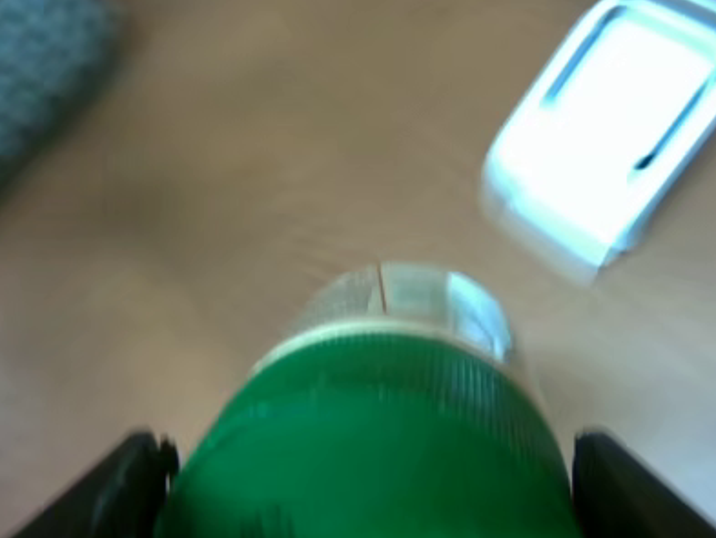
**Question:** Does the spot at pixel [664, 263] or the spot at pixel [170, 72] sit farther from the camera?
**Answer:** spot at pixel [170, 72]

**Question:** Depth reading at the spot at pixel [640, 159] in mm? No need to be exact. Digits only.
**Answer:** 301

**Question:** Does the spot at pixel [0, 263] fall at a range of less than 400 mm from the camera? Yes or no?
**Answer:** No.

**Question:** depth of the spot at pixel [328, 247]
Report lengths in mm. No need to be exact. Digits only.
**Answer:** 422

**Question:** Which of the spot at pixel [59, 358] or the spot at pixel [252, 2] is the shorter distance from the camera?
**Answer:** spot at pixel [59, 358]

